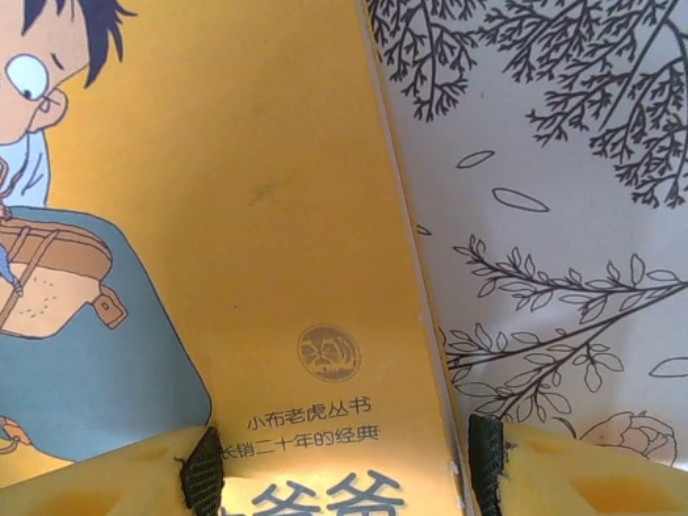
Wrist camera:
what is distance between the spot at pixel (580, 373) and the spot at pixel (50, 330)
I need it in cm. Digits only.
9.8
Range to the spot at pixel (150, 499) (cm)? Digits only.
6.5
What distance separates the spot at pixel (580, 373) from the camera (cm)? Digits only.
8.9
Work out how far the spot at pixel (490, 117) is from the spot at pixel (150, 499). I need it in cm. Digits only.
7.2
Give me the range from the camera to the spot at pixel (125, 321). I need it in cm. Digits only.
9.4
